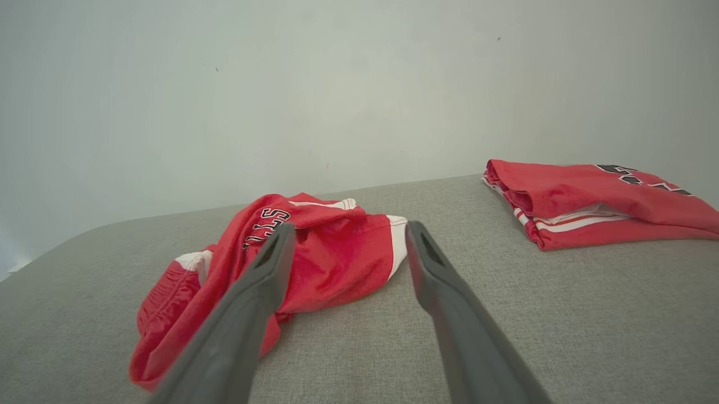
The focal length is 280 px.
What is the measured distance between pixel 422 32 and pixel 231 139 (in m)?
0.471

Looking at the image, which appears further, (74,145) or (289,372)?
(74,145)

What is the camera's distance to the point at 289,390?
0.190 m

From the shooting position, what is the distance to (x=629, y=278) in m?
0.223

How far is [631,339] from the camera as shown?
180 millimetres

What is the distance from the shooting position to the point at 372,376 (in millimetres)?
189

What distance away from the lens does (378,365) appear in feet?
0.638

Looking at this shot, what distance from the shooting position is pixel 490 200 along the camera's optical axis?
365 millimetres

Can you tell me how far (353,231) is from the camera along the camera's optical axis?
0.908 feet

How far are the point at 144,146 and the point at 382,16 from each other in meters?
0.630

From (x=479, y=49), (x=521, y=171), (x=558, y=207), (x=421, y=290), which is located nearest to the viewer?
(x=421, y=290)

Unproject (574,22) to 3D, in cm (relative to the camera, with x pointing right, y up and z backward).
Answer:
(40.3, 33.3, -48.9)

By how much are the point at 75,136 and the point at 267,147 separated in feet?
1.675

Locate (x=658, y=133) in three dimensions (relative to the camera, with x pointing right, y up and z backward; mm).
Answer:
(647, 146, -559)

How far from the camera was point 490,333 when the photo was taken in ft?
0.214

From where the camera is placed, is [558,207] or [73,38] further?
[73,38]

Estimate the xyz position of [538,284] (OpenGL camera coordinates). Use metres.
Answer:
(0.153, -0.071, -0.230)

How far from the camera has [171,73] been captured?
1.925 feet

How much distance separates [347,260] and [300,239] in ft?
0.151

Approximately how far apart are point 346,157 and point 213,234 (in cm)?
33.9

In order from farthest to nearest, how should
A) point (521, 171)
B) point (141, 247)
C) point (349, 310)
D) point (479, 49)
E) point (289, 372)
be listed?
point (479, 49), point (141, 247), point (521, 171), point (349, 310), point (289, 372)

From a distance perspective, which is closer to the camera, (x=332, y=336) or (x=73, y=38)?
(x=332, y=336)

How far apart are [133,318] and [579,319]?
400 millimetres
